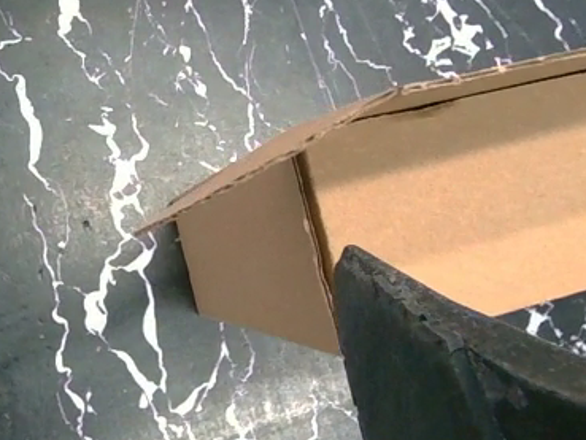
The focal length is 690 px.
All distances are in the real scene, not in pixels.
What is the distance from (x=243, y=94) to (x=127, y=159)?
0.074 metres

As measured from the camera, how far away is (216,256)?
0.942ft

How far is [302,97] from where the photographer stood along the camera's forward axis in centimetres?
38.6

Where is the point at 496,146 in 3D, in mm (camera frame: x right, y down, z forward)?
(54, -21, 201)

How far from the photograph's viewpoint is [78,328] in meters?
0.333

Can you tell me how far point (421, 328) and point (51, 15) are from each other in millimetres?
309

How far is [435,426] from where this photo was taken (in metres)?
0.100

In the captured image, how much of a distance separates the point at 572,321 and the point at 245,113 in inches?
8.53

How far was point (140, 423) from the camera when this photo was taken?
13.29 inches

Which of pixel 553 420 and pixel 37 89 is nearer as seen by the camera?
pixel 553 420

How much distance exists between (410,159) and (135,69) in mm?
211

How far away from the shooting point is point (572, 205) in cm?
20.8

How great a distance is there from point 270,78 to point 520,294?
21.7 centimetres

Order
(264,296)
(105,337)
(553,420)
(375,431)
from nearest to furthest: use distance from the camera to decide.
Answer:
(553,420) < (375,431) < (264,296) < (105,337)

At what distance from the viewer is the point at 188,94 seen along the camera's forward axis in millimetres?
365

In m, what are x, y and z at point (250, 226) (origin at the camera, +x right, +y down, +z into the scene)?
(-0.015, 0.002, 0.232)

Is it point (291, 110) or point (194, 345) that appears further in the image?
point (291, 110)

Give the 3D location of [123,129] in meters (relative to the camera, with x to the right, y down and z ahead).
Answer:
(-0.089, -0.047, 0.351)

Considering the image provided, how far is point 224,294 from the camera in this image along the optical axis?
0.293 m

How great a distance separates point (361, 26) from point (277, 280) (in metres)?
0.228

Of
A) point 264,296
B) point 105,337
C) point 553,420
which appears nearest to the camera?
point 553,420

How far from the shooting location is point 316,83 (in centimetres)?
39.0

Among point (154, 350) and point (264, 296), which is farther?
point (154, 350)
